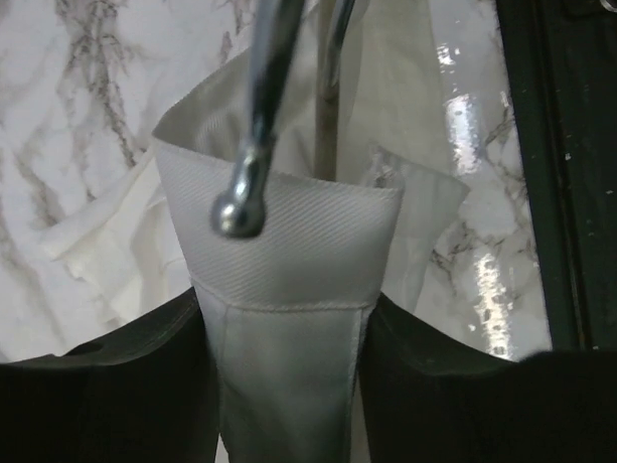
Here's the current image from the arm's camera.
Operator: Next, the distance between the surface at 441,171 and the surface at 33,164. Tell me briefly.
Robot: Somewhere around 357 mm.
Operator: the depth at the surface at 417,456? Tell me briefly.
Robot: Roughly 64 mm.
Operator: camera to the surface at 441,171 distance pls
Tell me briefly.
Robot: 295 mm from the camera.
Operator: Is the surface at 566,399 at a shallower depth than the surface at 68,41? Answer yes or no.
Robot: Yes
